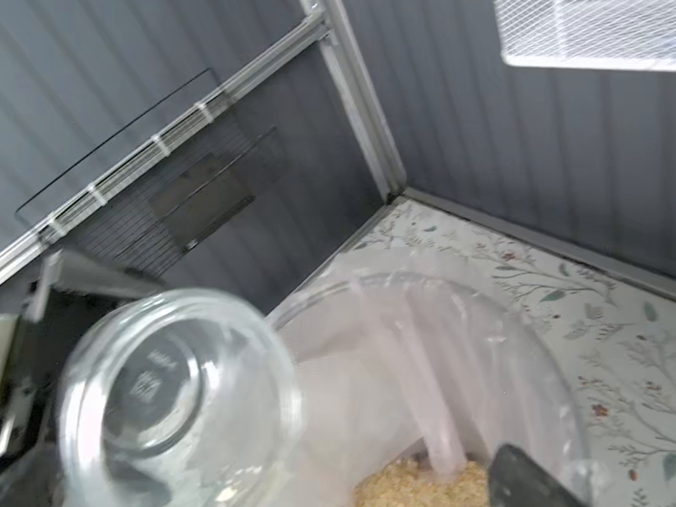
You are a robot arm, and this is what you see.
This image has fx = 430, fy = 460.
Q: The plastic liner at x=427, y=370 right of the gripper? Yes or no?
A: Yes.
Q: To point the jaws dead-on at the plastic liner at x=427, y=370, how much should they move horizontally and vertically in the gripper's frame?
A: 13.8 cm right, then 21.0 cm down.
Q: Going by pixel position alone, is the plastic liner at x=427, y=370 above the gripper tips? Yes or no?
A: Yes.
